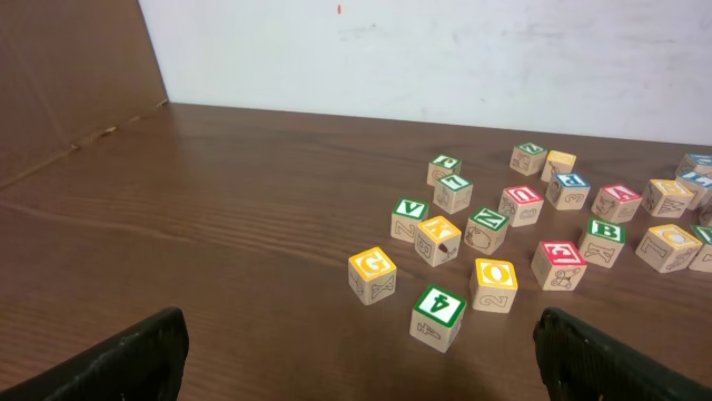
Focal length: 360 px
Question: Should you shift left or right to be lined up with the cube at 438,311?
Answer: Right

Question: Along the direction of approach, how far does the cube at 438,311 lie ahead of the tips? Roughly is fine.
Answer: 126 mm

